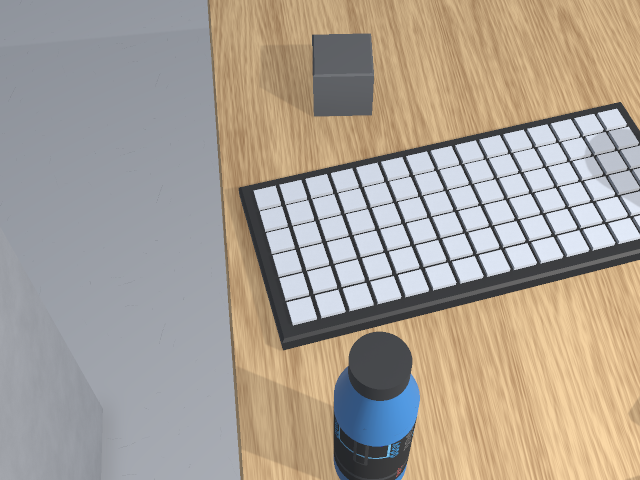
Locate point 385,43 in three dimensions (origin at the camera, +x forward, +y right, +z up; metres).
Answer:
(0.708, 0.055, 0.164)

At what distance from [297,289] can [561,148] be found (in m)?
0.227

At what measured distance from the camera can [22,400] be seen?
1058 mm

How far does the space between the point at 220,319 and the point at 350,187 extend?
104.5 cm

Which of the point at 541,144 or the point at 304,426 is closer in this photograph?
the point at 304,426

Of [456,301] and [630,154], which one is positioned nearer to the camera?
[456,301]

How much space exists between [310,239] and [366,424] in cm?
18.8

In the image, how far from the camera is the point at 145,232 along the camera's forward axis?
1.723 meters

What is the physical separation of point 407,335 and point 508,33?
30.2 cm

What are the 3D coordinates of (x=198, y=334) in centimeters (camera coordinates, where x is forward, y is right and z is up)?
(159.0, -22.8, -17.7)

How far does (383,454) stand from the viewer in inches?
17.30

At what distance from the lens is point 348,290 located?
21.79 inches

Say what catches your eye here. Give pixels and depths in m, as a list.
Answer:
- bottle [375,409]: 0.406 m
- block [342,74]: 0.625 m

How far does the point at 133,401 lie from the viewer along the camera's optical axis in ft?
4.974

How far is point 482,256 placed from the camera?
0.567 m

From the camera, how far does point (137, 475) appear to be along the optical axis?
1440mm

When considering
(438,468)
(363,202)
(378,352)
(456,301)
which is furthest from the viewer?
(363,202)

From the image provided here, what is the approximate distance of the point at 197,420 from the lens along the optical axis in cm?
149.4
